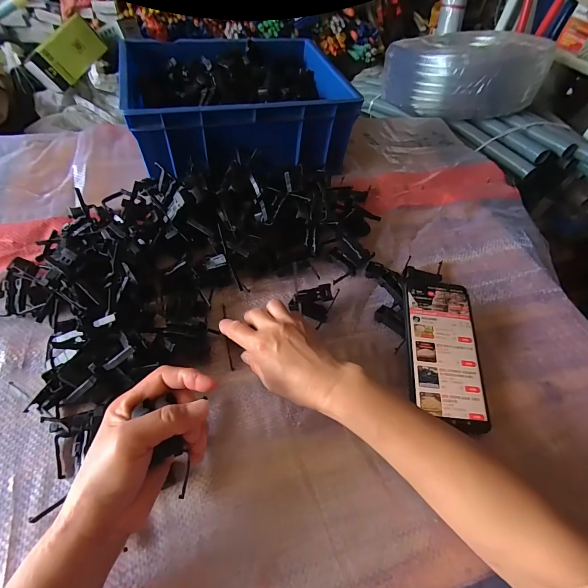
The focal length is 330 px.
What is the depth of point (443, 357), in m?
0.354
